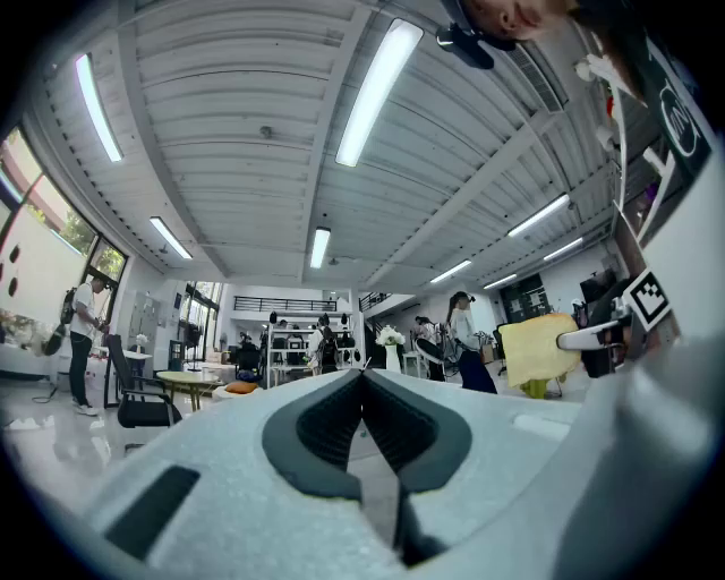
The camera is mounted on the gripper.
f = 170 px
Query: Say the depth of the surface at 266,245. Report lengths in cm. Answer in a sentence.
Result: From the lens, the surface at 266,245 is about 291 centimetres away.
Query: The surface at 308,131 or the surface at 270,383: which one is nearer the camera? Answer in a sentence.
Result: Comparing the surface at 308,131 with the surface at 270,383, the nearer to the camera is the surface at 308,131.
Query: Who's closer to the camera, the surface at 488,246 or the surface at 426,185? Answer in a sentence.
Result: Comparing how far the surface at 488,246 and the surface at 426,185 are from the camera, the nearer is the surface at 426,185.
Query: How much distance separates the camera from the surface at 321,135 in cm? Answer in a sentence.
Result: The camera is separated from the surface at 321,135 by 121 centimetres.
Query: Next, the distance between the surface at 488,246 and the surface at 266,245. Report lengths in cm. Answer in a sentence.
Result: In the real scene, the surface at 488,246 and the surface at 266,245 are separated by 486 centimetres, point to point.
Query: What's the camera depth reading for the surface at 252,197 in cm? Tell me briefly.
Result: The surface at 252,197 sits 190 centimetres from the camera.
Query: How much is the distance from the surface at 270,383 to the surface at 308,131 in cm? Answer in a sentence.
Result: The Euclidean distance from the surface at 270,383 to the surface at 308,131 measures 419 centimetres.
